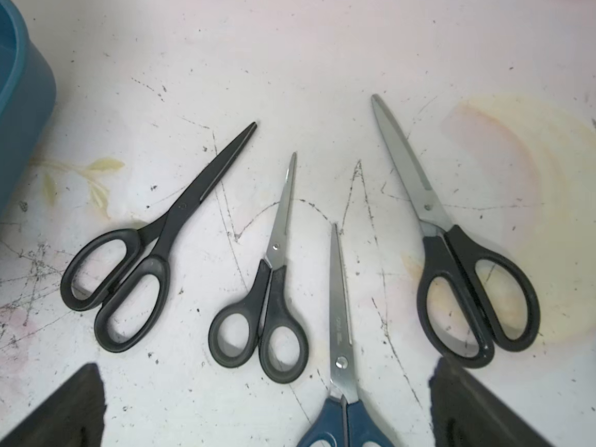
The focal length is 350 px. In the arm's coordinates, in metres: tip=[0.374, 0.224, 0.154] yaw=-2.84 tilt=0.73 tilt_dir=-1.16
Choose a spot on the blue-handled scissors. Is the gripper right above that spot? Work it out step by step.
Blue-handled scissors: at (345, 427)
Going straight down, the gripper lands at: (285, 323)
Gap right in the picture ≈ 0.036 m
Gap up in the picture ≈ -0.054 m
Picture right, in the arm's axes = (cos(yaw), sin(yaw)) = (cos(-2.84), sin(-2.84)) = (-0.955, -0.297)
Picture up, in the arm's axes = (-sin(yaw), cos(yaw)) = (0.297, -0.955)
Move = gap right × picture right + gap up × picture up = 0.036 × (-0.955, -0.297) + (-0.054) × (0.297, -0.955) = (-0.050, 0.041) m
New position = tip + move = (0.374, 0.224) + (-0.050, 0.041) = (0.324, 0.265) m
Distance to move = √((-0.050)² + 0.041²) = 0.065 m
Lined up (within 0.02 m)? 0.065 ≥ 0.02, so no
